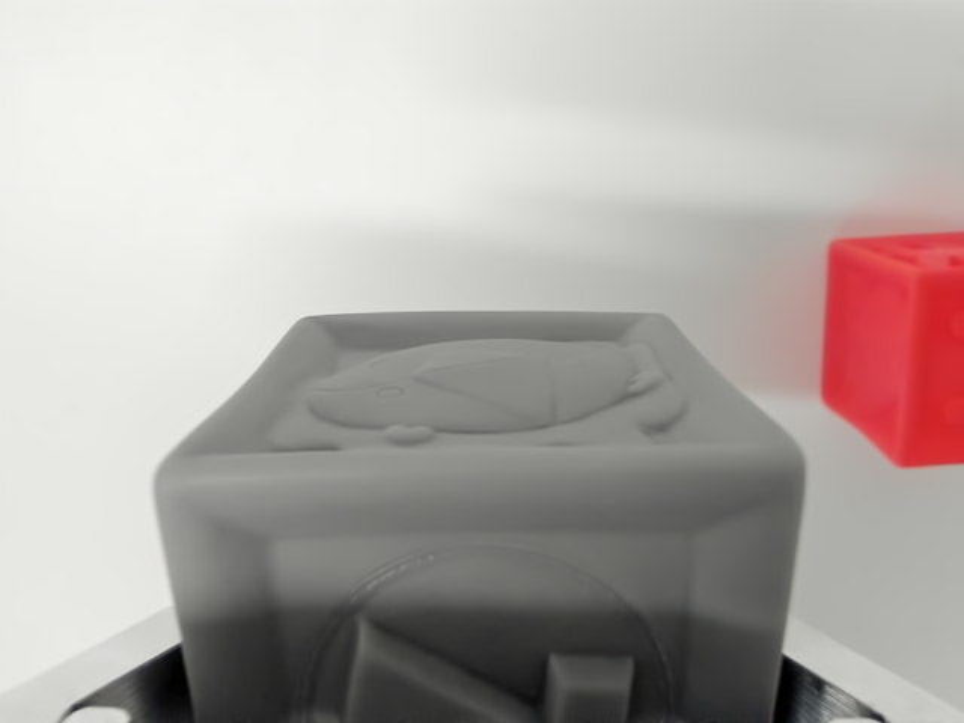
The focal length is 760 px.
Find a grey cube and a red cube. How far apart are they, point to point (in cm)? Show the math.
Grey cube: at (454, 497), depth: about 6.7 cm
Red cube: at (895, 286), depth: about 20.4 cm
Gap across the image: about 11.5 cm
Depth gap = 20.4 - 6.7 = 13.7 cm
Distance = sqrt(gap across the image^2 + depth gap^2) = sqrt(11.5^2 + 13.7^2) = 17.9 cm
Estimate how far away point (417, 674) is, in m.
0.07
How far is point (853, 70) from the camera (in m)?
0.23
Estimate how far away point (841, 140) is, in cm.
23.3
